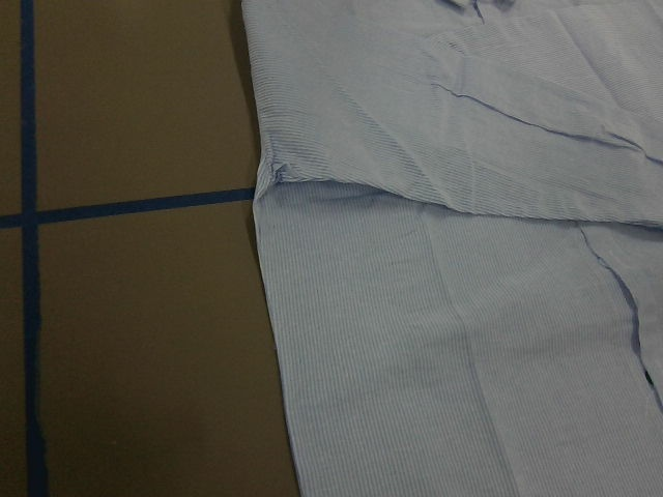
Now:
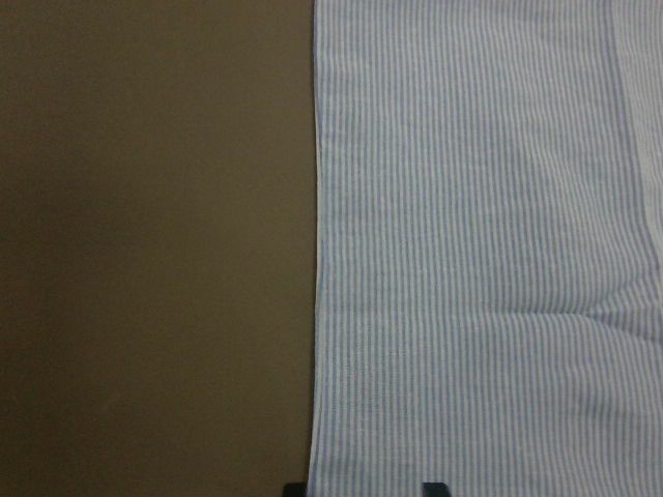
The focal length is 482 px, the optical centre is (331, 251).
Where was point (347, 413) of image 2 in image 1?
out of view
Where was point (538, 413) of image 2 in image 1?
out of view
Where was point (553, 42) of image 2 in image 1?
[443, 402]
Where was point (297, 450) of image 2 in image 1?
out of view
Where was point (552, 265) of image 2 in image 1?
out of view
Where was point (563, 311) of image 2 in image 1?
out of view
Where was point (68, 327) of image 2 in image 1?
out of view
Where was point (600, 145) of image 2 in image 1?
[486, 476]
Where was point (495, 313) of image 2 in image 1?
out of view
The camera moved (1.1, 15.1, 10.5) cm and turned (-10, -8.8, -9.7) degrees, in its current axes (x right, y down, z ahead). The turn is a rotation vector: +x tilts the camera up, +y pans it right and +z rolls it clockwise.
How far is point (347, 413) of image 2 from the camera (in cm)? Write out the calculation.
Same point in image 1: out of view, so can't triangulate
Depth ≈ 16.5 cm
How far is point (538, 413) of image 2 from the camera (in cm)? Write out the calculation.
Same point in image 1: out of view, so can't triangulate
Depth ≈ 17.0 cm
